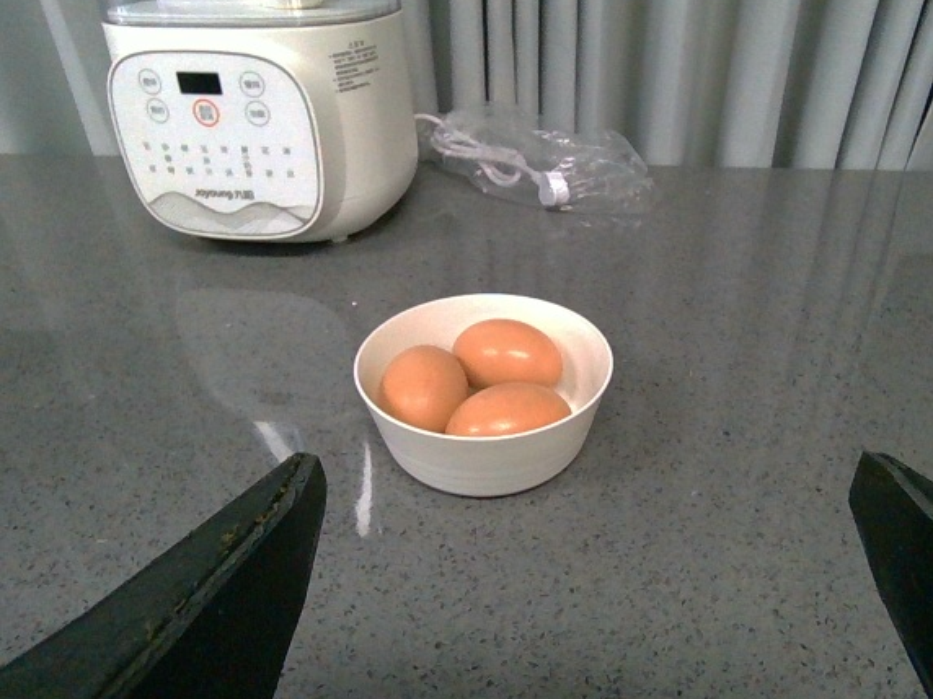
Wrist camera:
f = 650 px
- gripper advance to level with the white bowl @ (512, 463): 12.8 centimeters.
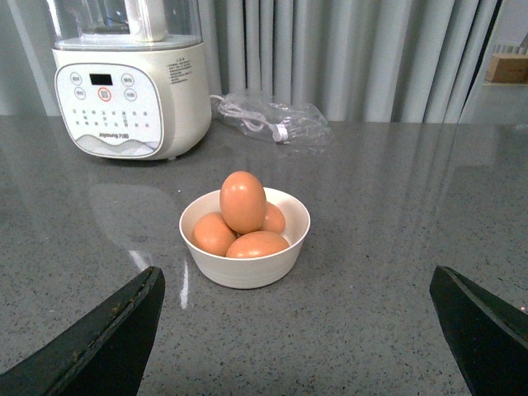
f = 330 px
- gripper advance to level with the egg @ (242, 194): 17.1 centimeters.
